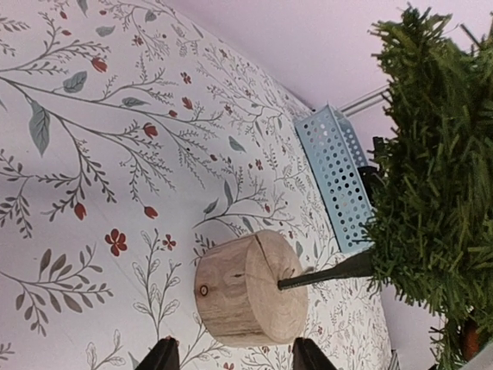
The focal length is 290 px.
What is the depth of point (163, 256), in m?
0.206
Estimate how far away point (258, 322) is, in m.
0.186
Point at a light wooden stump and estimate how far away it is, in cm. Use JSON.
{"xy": [244, 310], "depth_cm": 19.0}
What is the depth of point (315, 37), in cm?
50.9
